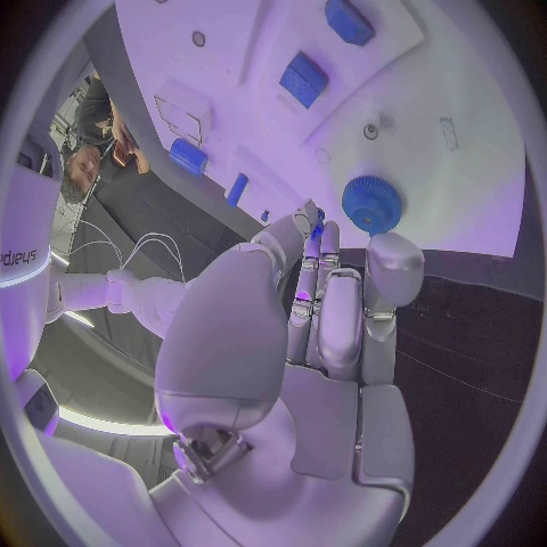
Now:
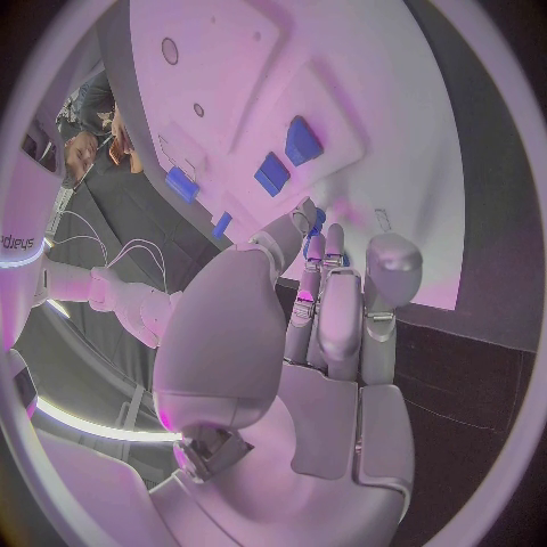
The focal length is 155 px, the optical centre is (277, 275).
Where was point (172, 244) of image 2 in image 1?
[189, 237]
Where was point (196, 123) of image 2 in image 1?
[196, 62]
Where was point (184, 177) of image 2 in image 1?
[188, 145]
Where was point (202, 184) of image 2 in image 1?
[210, 149]
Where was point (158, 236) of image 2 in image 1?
[174, 231]
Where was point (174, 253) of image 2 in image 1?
[192, 246]
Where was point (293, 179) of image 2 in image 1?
[332, 85]
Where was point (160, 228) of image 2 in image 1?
[174, 223]
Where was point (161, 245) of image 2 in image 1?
[177, 240]
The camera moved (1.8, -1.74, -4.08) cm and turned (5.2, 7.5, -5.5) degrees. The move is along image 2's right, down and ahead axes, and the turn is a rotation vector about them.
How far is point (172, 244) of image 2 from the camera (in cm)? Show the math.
Match in image 1: (189, 237)
Lens distortion: too large to triangulate
Depth ≈ 97.2 cm
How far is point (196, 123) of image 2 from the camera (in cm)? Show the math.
Match in image 1: (196, 62)
Lens distortion: too large to triangulate
Depth ≈ 11.4 cm
